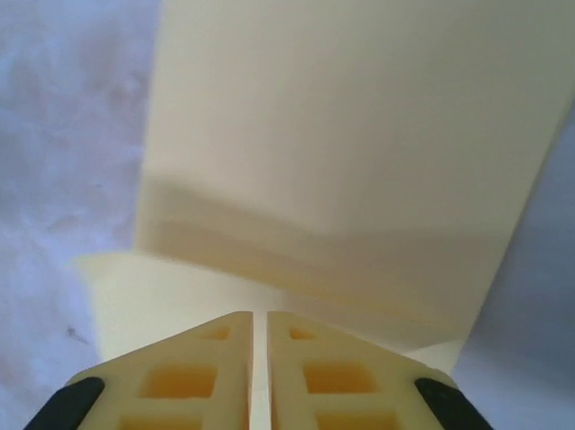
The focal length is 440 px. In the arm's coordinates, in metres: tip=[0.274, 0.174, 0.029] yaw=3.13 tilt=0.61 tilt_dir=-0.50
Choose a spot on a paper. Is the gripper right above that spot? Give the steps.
Paper: at (369, 86)
Spot straight below the gripper: (307, 291)
Gap right in the image ≈ 0.015 m
Gap up in the image ≈ 0.051 m
Image right, in the arm's axes = (cos(yaw), sin(yaw)) = (cos(3.13), sin(3.13)) = (-1.000, 0.012)
Image up, in the arm's axes = (-sin(yaw), cos(yaw)) = (-0.012, -1.000)
Move = gap right · image right + gap up · image up = 0.015 · (-1.000, 0.012) + 0.051 · (-0.012, -1.000) = (-0.016, -0.051) m
New position = tip + move = (0.274, 0.174) + (-0.016, -0.051) = (0.258, 0.123) m
Distance to move = √((-0.016)² + (-0.051)²) = 0.053 m
Lined up (within 0.02 m)? 0.053 ≥ 0.02, so no
